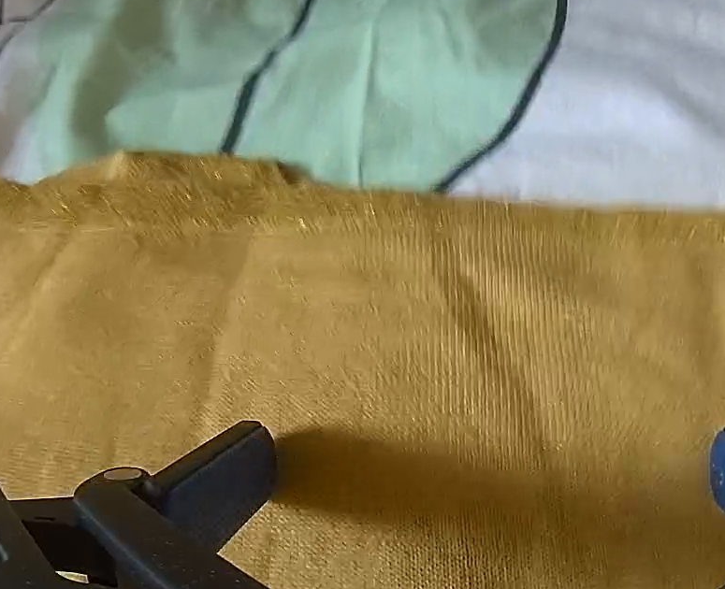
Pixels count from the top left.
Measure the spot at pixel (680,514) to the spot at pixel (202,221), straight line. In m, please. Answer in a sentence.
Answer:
The real-world distance between the spot at pixel (680,514) and the spot at pixel (202,221) is approximately 0.146 meters.
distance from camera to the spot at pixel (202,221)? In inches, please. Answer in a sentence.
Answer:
The distance from the camera to the spot at pixel (202,221) is 7.7 inches.
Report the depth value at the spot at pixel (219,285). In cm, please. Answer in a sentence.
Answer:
From where the picture was taken, the spot at pixel (219,285) is about 18.2 centimeters away.
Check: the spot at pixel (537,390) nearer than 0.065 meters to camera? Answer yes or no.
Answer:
no
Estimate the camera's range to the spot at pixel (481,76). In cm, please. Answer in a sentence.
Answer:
Relative to the camera, the spot at pixel (481,76) sits at a depth of 21.4 centimeters.
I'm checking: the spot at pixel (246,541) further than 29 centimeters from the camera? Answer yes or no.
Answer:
no
